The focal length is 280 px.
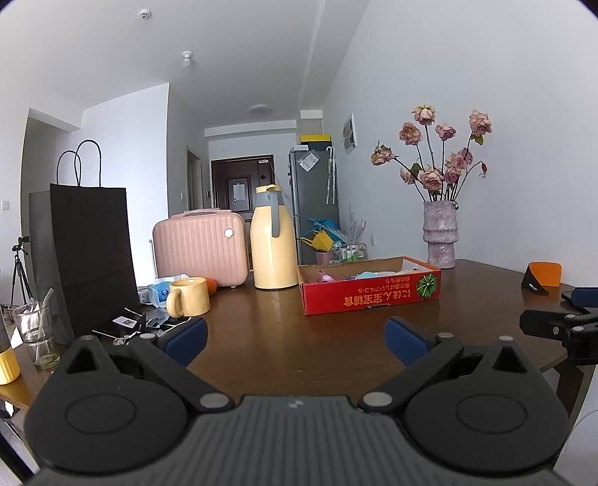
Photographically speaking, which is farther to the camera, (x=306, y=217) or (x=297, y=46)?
(x=306, y=217)

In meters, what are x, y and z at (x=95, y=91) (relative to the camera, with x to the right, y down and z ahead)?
(-2.395, -1.892, 2.258)

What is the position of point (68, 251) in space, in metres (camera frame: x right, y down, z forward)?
(-0.442, 0.001, 0.406)

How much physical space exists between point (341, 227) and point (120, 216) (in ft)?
9.68

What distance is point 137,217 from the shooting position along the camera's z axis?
9.032 ft

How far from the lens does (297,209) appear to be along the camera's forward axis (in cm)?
346.6

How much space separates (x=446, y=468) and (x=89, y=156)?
12.643 feet

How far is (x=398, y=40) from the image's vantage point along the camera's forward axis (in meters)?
1.24

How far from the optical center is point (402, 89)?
1374 millimetres

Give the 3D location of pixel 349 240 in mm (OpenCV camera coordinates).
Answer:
(540, -109, 2868)

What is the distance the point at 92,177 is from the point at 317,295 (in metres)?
3.42

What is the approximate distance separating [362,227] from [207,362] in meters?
2.32

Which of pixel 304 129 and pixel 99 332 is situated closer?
pixel 99 332

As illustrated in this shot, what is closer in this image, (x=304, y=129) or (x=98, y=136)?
(x=98, y=136)

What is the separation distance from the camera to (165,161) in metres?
2.73

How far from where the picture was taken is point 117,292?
1.803 ft

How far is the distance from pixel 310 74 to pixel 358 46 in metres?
0.99

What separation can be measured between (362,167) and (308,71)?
4.595 feet

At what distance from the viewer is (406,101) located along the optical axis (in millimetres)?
1367

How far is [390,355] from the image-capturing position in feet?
1.23

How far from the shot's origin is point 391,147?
5.578 ft

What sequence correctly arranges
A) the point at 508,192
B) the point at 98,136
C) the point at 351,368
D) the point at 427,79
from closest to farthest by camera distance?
1. the point at 351,368
2. the point at 508,192
3. the point at 427,79
4. the point at 98,136

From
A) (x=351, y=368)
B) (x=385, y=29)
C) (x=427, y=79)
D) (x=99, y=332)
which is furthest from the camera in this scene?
(x=385, y=29)
